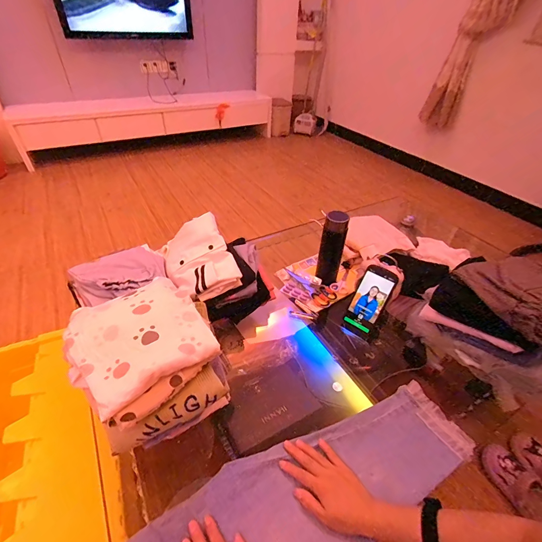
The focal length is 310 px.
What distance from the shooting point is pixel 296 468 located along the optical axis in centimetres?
51.2

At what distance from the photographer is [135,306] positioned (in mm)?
479

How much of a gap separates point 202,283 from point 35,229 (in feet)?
5.50

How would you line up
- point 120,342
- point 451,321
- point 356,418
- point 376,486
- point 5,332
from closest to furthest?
point 120,342
point 376,486
point 356,418
point 451,321
point 5,332

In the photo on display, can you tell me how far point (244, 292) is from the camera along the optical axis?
72.8cm

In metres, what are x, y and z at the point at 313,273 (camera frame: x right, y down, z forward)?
(0.123, 0.008, 0.891)

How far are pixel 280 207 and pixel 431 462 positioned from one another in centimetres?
168.7

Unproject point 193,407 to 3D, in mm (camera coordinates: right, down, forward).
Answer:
(-113, 198, 443)

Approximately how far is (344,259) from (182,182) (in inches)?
72.82

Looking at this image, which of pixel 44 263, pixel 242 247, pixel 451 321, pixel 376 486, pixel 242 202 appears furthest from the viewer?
pixel 242 202

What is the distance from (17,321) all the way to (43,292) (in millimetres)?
172

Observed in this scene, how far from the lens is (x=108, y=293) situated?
649mm

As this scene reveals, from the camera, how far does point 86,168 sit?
7.952 ft

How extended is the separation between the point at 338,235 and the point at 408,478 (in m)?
0.53

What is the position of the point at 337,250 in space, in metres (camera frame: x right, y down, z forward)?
(0.181, -0.055, 0.827)

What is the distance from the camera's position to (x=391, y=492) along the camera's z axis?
1.653ft

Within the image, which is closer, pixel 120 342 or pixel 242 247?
pixel 120 342

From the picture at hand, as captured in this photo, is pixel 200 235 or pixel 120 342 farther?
pixel 200 235

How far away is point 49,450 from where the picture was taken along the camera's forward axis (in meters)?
0.68

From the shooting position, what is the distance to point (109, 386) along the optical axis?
0.39 m

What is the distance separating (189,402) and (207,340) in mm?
90

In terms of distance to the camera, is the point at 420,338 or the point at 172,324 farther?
the point at 420,338

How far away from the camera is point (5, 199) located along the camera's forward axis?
2.07 m
